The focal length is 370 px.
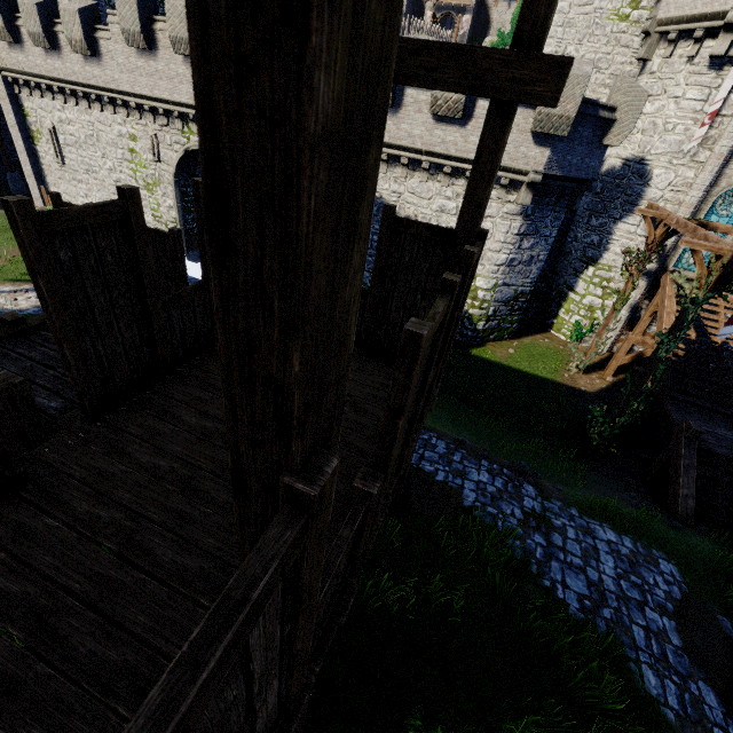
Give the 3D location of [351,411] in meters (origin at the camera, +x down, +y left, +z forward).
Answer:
(0.58, 0.20, 4.68)

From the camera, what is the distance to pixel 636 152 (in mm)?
17375

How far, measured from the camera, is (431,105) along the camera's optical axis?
14.7 metres

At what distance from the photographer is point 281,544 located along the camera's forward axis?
3.33 ft

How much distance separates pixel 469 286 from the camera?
455 cm

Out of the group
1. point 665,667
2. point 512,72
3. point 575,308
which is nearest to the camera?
point 512,72

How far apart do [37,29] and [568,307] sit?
108 feet

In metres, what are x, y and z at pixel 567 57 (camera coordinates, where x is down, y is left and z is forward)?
(-2.58, -1.68, 3.06)

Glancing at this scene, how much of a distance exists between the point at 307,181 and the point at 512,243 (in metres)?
18.5

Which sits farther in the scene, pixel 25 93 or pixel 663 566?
pixel 25 93

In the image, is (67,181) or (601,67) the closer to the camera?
(601,67)

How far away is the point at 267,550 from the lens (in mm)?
995

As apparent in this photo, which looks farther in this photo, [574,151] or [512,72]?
[574,151]

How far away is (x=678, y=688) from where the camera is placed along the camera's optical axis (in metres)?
5.47

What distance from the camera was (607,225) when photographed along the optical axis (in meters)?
18.9

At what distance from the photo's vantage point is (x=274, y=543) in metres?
1.01

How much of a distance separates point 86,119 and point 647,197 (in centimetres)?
3163

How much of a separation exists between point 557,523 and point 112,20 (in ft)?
93.3

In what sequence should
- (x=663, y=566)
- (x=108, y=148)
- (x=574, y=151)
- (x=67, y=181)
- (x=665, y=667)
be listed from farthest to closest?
1. (x=67, y=181)
2. (x=108, y=148)
3. (x=574, y=151)
4. (x=663, y=566)
5. (x=665, y=667)

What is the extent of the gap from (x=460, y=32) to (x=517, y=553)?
211ft

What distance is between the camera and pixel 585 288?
20.3m

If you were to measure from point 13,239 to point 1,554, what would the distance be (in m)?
28.4

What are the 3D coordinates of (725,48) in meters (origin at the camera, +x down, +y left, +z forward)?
(-12.17, -13.75, 14.03)
